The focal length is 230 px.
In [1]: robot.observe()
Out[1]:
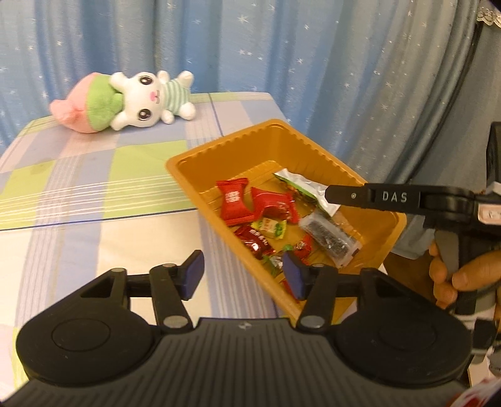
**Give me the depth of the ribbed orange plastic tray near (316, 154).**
13.5 in.

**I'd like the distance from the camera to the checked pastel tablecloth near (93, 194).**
13.0 in.

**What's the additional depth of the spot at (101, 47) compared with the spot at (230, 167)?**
5.9 in.

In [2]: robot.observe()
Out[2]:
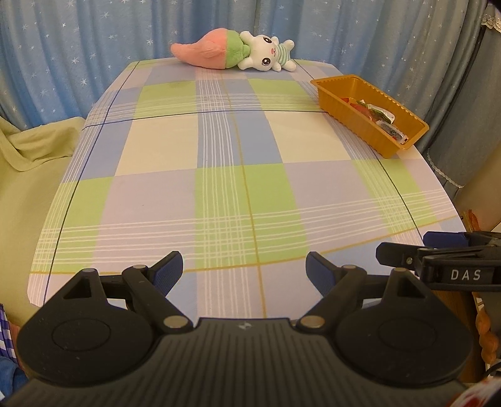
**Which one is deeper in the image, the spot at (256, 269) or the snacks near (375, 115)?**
The snacks near (375, 115).

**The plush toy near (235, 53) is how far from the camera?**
22.9 in.

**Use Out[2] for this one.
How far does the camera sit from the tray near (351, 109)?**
16.9 in.

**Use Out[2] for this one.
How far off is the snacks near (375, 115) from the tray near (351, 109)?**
6.1 in.

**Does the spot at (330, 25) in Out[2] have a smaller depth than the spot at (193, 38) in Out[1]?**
No.

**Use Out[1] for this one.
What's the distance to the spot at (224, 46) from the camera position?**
22.3 in.

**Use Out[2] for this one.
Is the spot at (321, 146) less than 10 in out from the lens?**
No.

